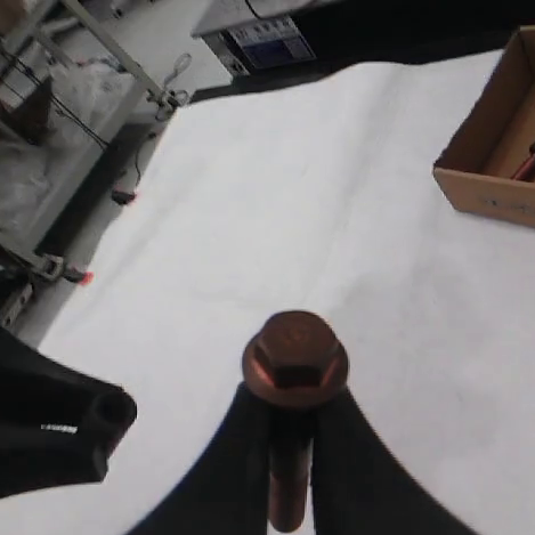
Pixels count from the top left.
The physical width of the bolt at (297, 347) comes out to 15 millimeters.
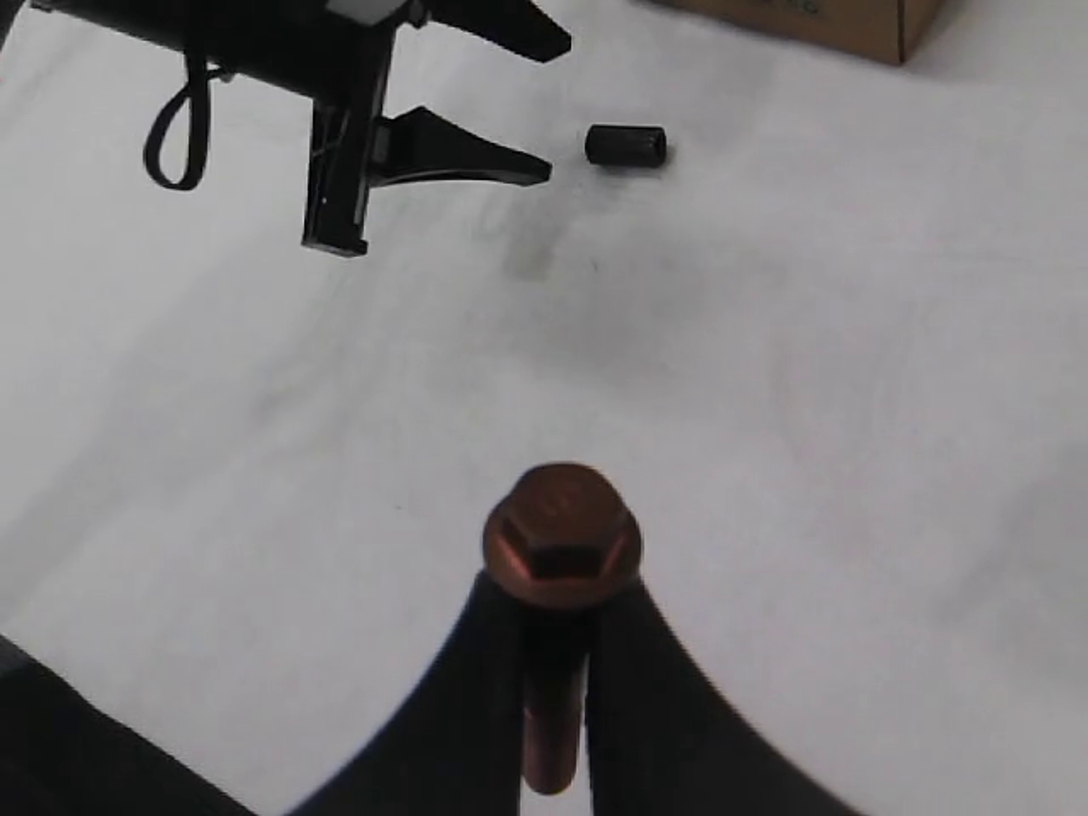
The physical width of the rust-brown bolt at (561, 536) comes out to 16 millimeters.
